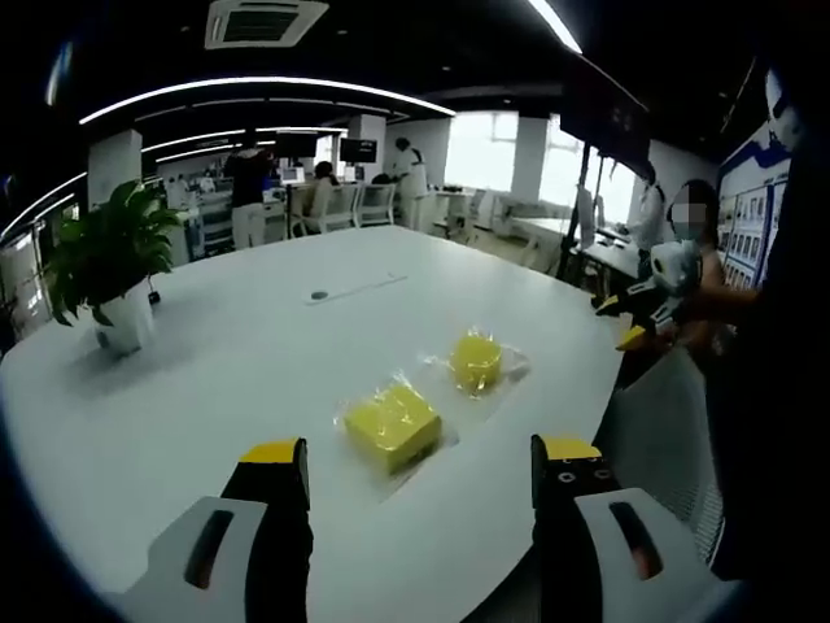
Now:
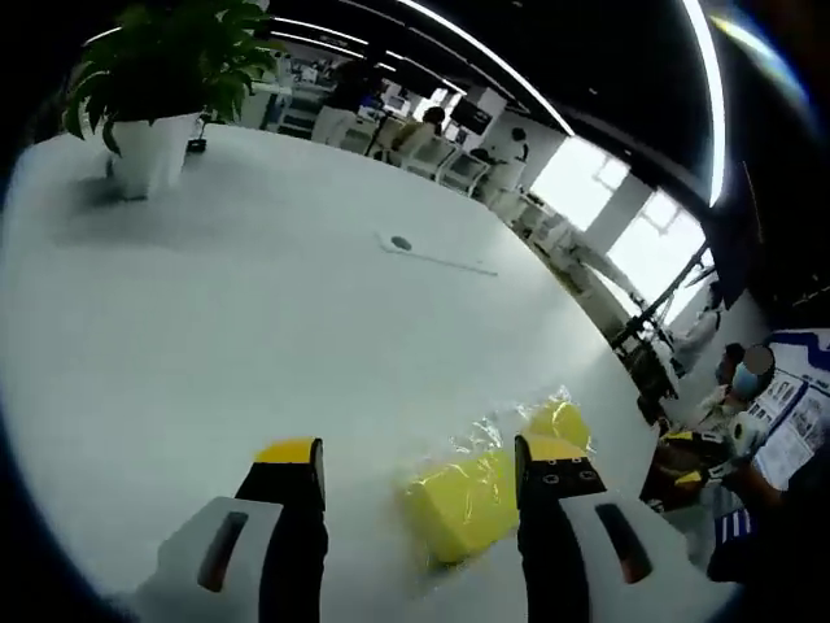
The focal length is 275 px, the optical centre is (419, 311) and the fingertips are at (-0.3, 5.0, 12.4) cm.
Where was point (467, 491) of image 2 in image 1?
[379, 416]
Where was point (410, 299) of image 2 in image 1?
[334, 327]
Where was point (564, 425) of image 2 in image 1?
[458, 353]
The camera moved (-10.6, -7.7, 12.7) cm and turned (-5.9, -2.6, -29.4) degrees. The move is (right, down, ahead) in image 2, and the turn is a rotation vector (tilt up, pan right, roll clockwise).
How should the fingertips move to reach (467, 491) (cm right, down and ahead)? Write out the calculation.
In image 1: (379, 416)
Lens distortion: too large to triangulate
Depth ≈ 16.4 cm
Right of the camera ≈ 3.4 cm
Down from the camera ≈ 12.8 cm
From the fingertips = (right, down, depth) - fingertips = (3.4, 12.8, 16.4) - (-0.3, 5.0, 12.4) = (3.7, 7.8, 4.0) cm
Would the fingertips close on that exact spot? no
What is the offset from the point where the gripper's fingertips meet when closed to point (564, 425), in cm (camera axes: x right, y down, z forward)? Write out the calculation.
In image 1: (458, 353)
Lens distortion: too large to triangulate
Depth ≈ 27.1 cm
Right of the camera ≈ 17.1 cm
Down from the camera ≈ 13.3 cm
From the fingertips = (right, down, depth) - fingertips = (17.1, 13.3, 27.1) - (-0.3, 5.0, 12.4) = (17.4, 8.3, 14.7) cm
Would the fingertips close on that exact spot? no
